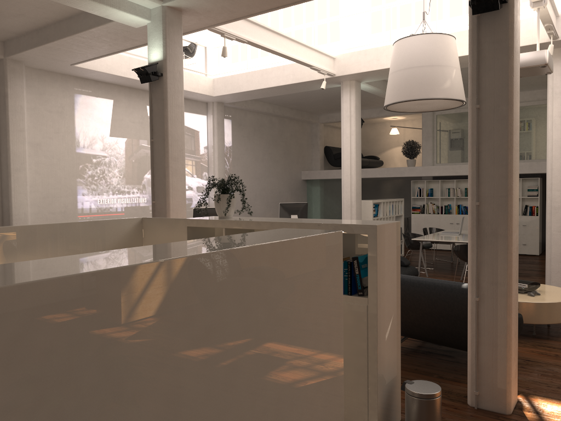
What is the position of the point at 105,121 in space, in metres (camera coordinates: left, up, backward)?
(4.44, 2.24, -12.32)

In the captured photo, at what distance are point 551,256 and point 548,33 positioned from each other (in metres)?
4.40

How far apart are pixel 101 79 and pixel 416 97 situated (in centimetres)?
791

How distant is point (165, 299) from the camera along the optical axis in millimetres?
2221

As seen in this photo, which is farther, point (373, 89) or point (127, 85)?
point (373, 89)

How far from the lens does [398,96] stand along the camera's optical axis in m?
8.08

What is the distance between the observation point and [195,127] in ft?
49.0

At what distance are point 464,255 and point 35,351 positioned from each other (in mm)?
10194

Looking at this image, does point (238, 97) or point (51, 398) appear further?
point (238, 97)

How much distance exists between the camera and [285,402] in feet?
9.96

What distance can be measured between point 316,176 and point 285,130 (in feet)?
7.37

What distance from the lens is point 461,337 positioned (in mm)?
5668

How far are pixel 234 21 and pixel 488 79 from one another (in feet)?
15.1

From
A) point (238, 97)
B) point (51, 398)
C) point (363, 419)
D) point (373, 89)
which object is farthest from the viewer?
point (238, 97)

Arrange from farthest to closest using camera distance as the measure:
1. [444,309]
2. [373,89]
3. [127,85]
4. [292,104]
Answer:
[292,104], [373,89], [127,85], [444,309]

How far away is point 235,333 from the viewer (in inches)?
104

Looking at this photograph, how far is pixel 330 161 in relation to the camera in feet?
68.4

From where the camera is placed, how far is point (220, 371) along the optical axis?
8.32ft

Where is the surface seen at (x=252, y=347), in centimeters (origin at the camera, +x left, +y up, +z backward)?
(16, -78, -276)

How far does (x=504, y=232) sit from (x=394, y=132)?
17.3 metres

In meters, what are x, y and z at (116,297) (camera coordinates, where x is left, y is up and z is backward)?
(0.68, -0.36, -2.00)

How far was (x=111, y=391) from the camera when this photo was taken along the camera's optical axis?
1990 mm

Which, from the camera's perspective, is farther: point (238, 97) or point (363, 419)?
point (238, 97)
